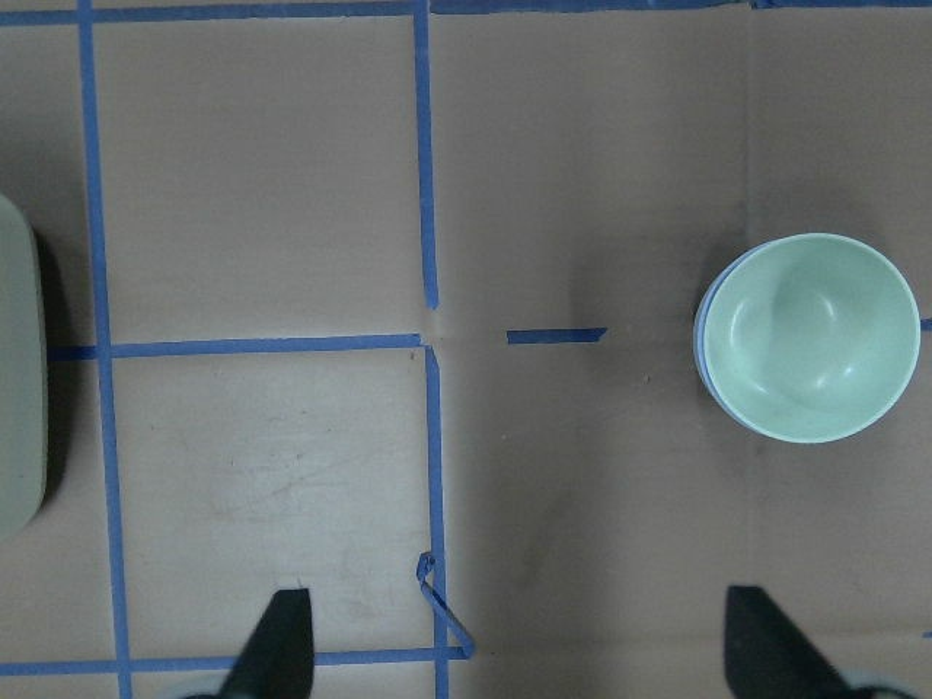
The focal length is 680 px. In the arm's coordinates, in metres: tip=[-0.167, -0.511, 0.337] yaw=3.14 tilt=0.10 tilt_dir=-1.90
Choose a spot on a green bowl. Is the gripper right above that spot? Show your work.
Green bowl: at (807, 331)
Spot straight below the gripper: (477, 423)
Gap right in the image ≈ 0.236 m
Gap up in the image ≈ 0.061 m
Image right, in the arm's axes = (cos(yaw), sin(yaw)) = (cos(3.14), sin(3.14)) = (-1.000, 0.002)
Image up, in the arm's axes = (-sin(yaw), cos(yaw)) = (-0.002, -1.000)
Move = gap right × image right + gap up × image up = 0.236 × (-1.000, 0.002) + 0.061 × (-0.002, -1.000) = (-0.236, -0.061) m
New position = tip + move = (-0.167, -0.511) + (-0.236, -0.061) = (-0.403, -0.572) m
Length of the move = √((-0.236)² + (-0.061)²) = 0.244 m
Lined up (within 0.02 m)? 0.244 ≥ 0.02, so no
